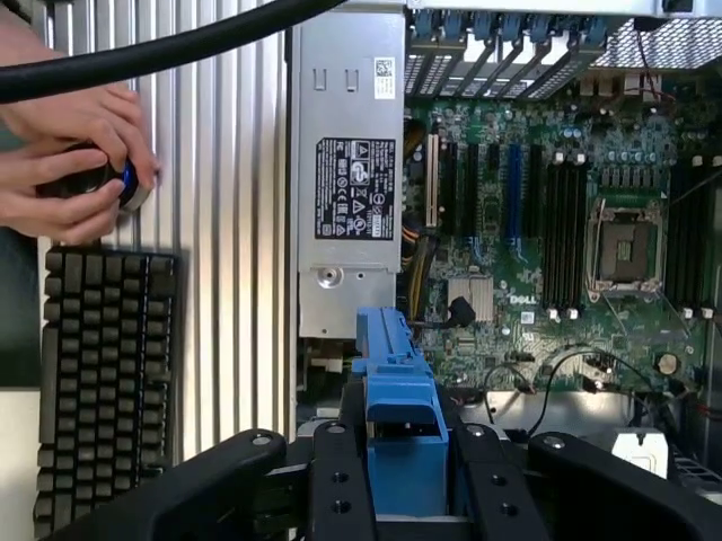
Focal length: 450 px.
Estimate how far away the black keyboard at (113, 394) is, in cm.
42.2
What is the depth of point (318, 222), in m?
0.28
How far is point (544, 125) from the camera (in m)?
0.43
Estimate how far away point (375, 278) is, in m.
0.29
